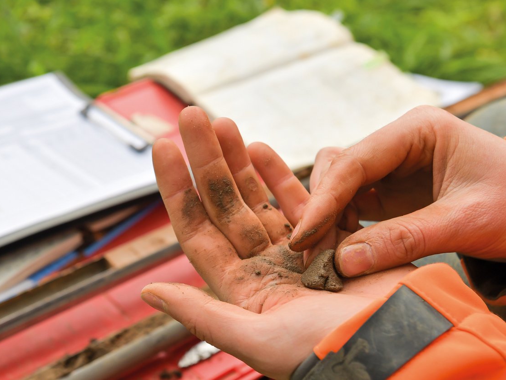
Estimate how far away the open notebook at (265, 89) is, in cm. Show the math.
Edges: (130, 72), (436, 101)
Real size ≈ 24.6 cm
Apparent size = sqrt((436 - 130)^2 + (101 - 72)^2) = 307 px
Focal length ≈ 2150 px
Depth = focal length * real size / apparent size = 2150 * 24.6 / 307 = 172.3 cm
